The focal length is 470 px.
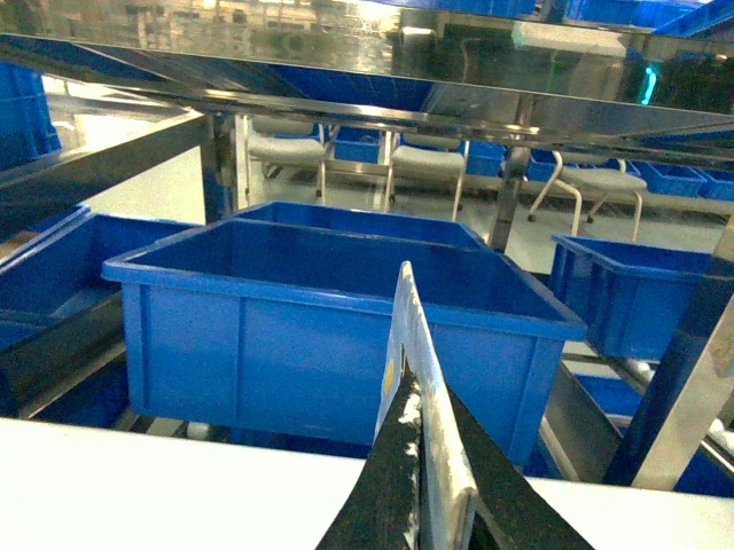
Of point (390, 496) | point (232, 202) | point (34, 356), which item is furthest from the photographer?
point (232, 202)

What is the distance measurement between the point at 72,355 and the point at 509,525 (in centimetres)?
68.3

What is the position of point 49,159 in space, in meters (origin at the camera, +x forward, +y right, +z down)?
(0.606, -0.434, -0.167)

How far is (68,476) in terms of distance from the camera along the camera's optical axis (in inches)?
14.59

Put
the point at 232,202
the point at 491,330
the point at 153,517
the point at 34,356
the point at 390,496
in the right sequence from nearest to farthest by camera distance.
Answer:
the point at 390,496, the point at 153,517, the point at 491,330, the point at 34,356, the point at 232,202

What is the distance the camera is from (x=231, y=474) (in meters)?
0.386

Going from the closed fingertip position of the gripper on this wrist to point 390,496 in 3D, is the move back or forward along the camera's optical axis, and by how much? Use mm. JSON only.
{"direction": "back", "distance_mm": 35}

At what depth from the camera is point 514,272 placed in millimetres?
652

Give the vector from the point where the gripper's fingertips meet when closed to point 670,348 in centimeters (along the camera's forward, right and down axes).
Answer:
(28.2, 23.4, 3.0)

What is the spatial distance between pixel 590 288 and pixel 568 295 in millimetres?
105

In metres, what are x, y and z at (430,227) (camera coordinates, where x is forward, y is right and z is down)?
(1.062, 0.119, -0.134)

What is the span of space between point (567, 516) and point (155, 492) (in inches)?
13.24

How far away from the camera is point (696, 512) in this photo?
39.5 centimetres

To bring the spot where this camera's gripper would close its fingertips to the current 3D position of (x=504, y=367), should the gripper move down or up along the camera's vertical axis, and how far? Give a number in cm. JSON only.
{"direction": "down", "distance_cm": 5.9}

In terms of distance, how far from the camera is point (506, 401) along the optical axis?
47.5 centimetres

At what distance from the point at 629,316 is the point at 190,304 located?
72.2 cm

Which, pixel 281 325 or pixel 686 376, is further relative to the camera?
pixel 281 325

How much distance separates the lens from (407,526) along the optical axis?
0.061 meters

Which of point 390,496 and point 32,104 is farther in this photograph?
point 32,104

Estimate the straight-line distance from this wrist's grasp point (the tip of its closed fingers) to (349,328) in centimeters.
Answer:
35.5

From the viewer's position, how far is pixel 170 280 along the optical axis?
0.441 m

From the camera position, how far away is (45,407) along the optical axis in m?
0.529

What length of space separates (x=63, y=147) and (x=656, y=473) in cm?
83.8

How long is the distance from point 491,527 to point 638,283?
847 millimetres

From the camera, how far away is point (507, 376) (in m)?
0.465

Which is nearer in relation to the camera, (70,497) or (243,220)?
(70,497)

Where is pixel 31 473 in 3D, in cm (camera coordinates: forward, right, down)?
(36.9, -27.9, 15.2)
